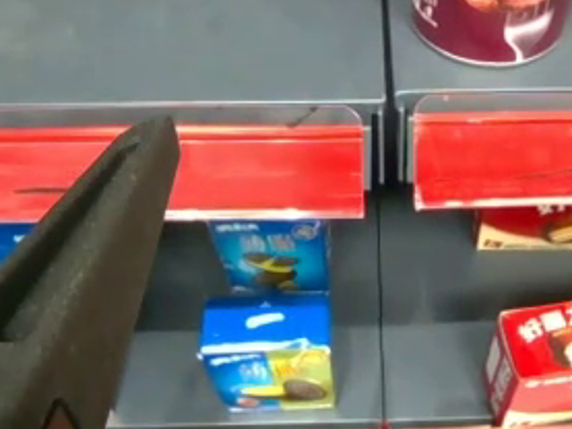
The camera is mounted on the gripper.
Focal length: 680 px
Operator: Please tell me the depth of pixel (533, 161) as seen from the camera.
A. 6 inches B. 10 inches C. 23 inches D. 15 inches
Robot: B
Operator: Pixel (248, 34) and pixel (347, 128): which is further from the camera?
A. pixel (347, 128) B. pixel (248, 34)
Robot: B
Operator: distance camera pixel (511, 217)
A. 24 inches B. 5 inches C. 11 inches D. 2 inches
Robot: A
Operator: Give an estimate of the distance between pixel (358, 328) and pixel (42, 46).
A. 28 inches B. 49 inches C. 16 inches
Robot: C
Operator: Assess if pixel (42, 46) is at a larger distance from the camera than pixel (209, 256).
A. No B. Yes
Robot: A
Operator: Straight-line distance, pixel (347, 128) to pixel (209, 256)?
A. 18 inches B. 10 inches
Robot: A
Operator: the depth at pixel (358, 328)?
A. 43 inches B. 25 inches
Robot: B
